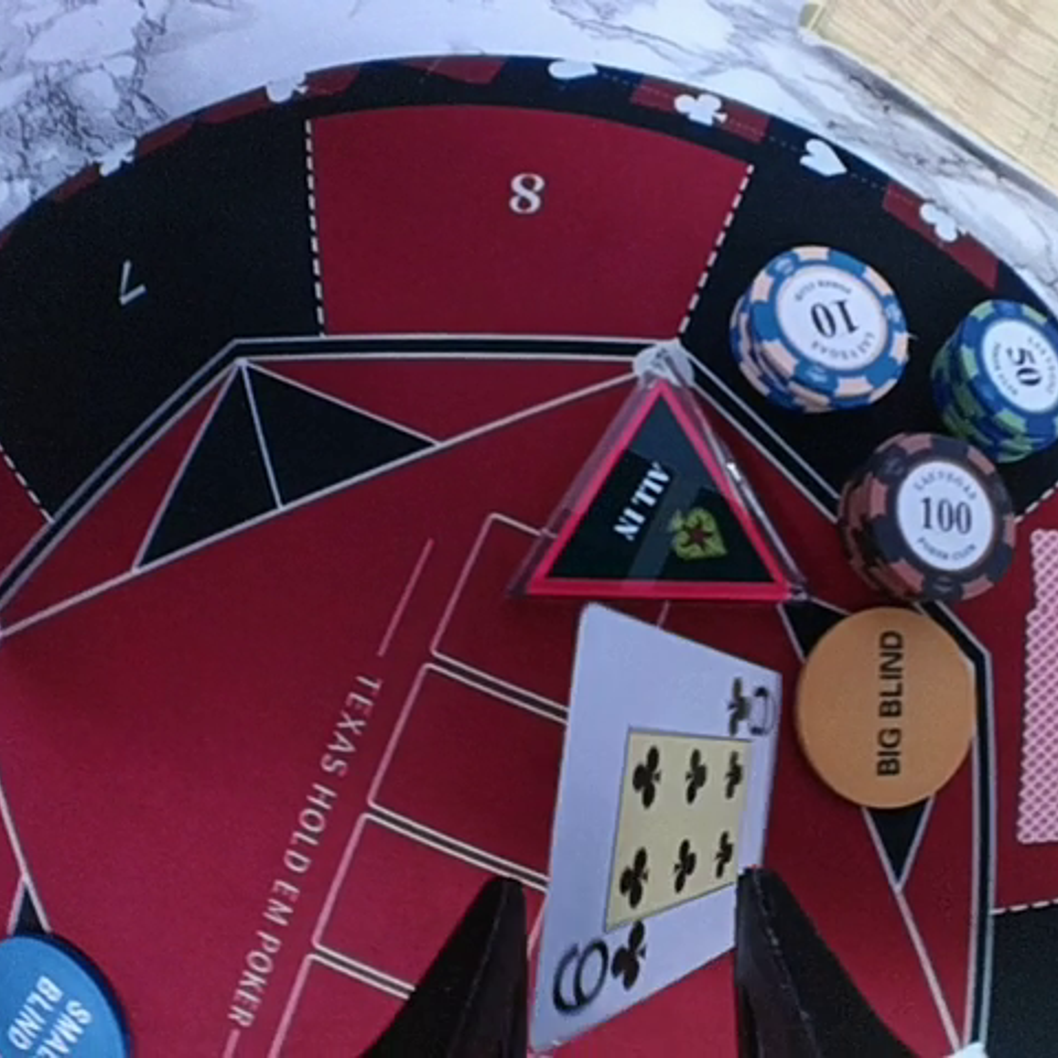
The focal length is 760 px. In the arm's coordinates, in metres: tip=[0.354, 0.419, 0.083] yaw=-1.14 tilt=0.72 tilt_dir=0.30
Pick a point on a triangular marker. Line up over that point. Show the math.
Triangular marker: at (657, 519)
Where the gripper would land: (592, 837)
Offset right in the image ≈ 0.015 m
Offset up in the image ≈ 0.071 m
Image right, in the arm's axes = (cos(yaw), sin(yaw)) = (cos(-1.14), sin(-1.14)) = (0.418, -0.909)
Image up, in the arm's axes = (-sin(yaw), cos(yaw)) = (0.909, 0.418)
Move = offset right × image right + offset up × image up = 0.015 × (0.418, -0.909) + 0.071 × (0.909, 0.418) = (0.071, 0.016) m
Goal = tip + move = (0.354, 0.419) + (0.071, 0.016) = (0.425, 0.435) m
Length of the move = √(0.071² + 0.016²) = 0.073 m
Lined up before moving (within 0.02 m)? 0.073 ≥ 0.02, so no
